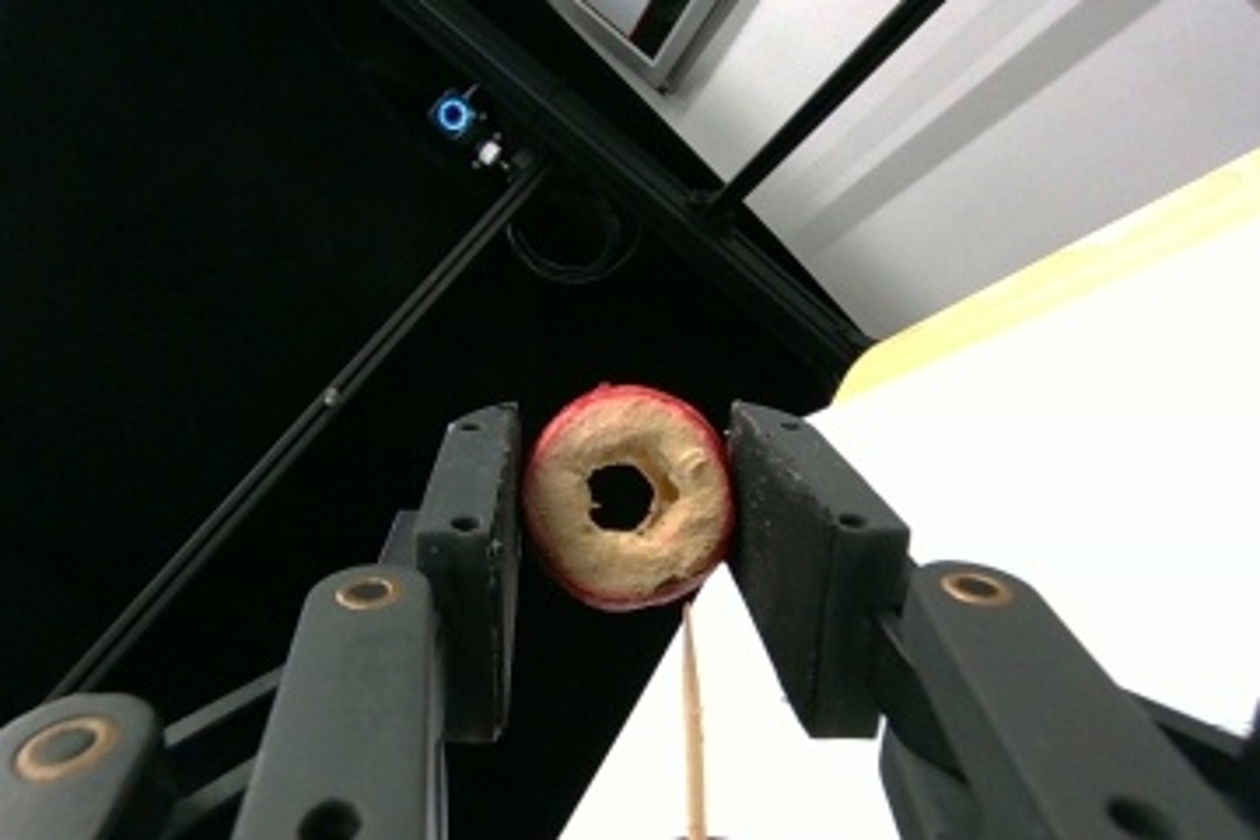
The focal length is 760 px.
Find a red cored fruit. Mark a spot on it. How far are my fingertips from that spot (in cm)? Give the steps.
Where the fingertips would meet: pixel (618, 463), depth ≈ 11.2 cm
Red cored fruit: pixel (628, 428), depth ≈ 10.6 cm
Forward = object depth - fingertip depth = 10.6 - 11.2 = -0.6 cm
Right of the fingertips ≈ 0.1 cm
Down from the fingertips ≈ -0.5 cm
Distance = sqrt(forward^2 + right^2 + down^2) = sqrt((-0.6)^2 + 0.1^2 + (-0.5)^2) = 0.8 cm
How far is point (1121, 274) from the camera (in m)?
0.372
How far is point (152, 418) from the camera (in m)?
1.162
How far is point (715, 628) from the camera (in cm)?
48.4
